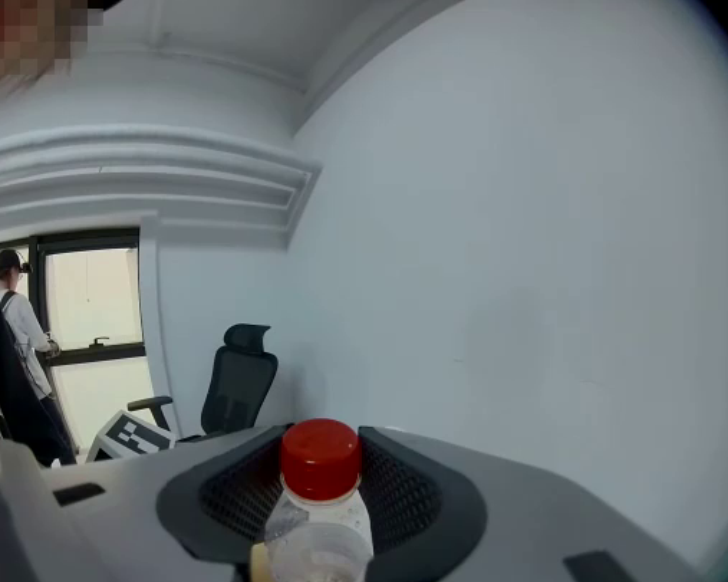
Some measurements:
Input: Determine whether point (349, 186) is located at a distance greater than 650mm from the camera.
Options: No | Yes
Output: Yes
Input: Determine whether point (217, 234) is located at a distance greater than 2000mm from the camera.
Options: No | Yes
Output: No
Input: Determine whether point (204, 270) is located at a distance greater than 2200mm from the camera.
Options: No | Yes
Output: No
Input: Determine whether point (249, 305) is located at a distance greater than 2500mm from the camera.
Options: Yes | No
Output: No
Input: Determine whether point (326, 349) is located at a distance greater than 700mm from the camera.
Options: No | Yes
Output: Yes
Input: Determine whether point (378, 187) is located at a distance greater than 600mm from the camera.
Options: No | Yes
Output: Yes
